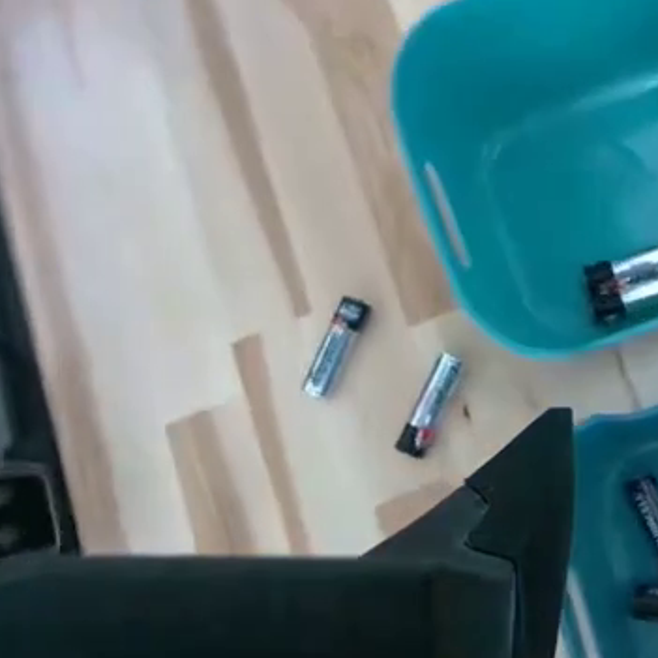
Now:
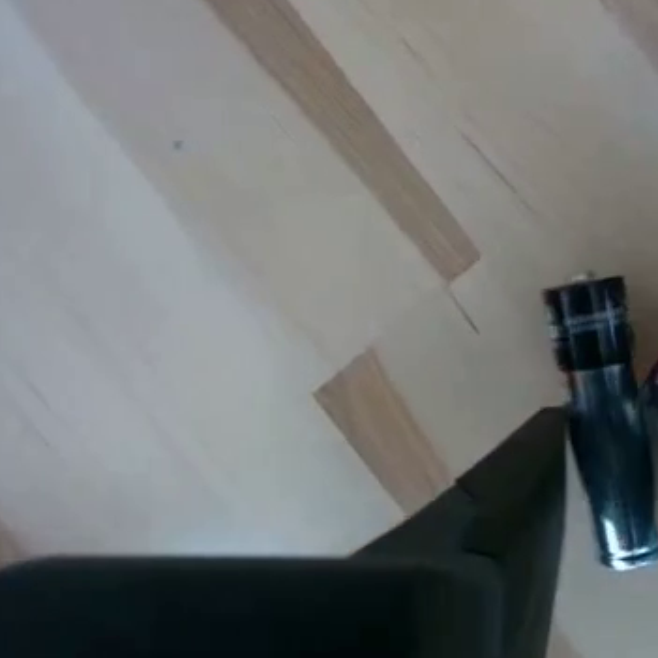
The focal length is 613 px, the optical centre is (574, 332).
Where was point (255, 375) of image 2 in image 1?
[228, 330]
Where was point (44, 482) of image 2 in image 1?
[127, 347]
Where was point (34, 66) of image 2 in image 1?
[204, 203]
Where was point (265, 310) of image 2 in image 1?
[243, 308]
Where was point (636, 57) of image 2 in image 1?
[396, 264]
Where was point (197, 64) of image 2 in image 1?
[258, 220]
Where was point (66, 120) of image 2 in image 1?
[205, 223]
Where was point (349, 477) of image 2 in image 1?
[245, 378]
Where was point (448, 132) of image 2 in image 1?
[330, 269]
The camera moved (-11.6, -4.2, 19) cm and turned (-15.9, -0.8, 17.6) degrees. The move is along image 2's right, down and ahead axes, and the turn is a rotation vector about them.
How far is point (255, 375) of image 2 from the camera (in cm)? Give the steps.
Same point in image 1: (228, 330)
Lens distortion: small
With the camera's turn undone = (228, 330) rotated by (15.9, 0.8, -17.6) degrees = (223, 266)
Shift in y = 266 − 375 = -109 px
Pixels from centre = 266 − 332 = -66 px
Depth = (focal length × move down − pixels from centre × move ahead) / shift = (613 × (-4.2) − (-66) × 19) / (-109) = (-2574.6 − (-1254)) / (-109) = -1320.6 / (-109) = 12.1 cm
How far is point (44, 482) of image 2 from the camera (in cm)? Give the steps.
Same point in image 1: (127, 347)
Lens distortion: too large to triangulate
Estimated depth ≈ 13.0 cm
